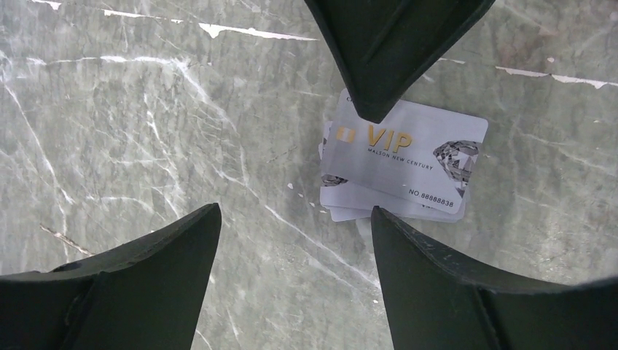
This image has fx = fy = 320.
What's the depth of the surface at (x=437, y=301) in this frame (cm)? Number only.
7.5

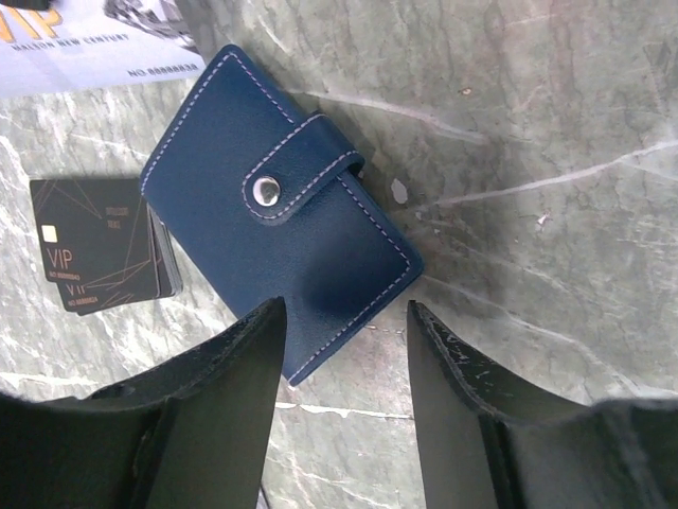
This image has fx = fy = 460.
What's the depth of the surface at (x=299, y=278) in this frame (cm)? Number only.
16.1

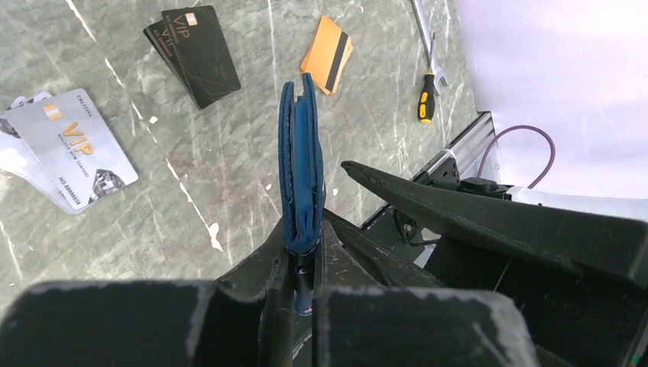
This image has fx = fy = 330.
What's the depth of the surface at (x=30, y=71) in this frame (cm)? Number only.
25.4

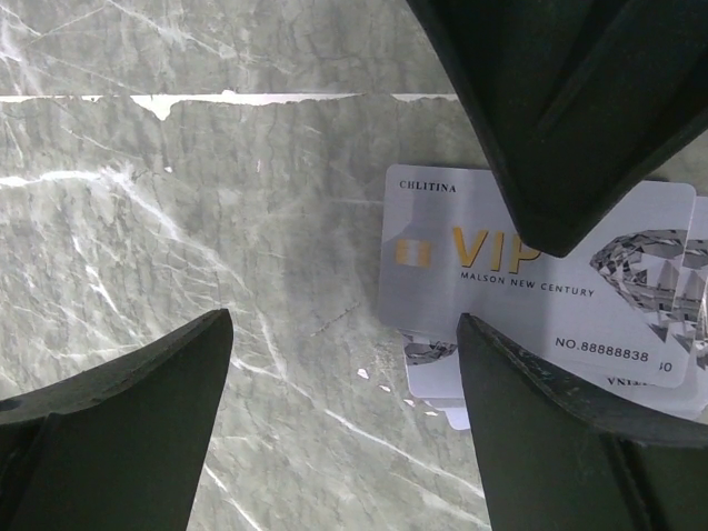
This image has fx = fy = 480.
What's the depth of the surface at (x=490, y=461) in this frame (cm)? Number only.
11.3

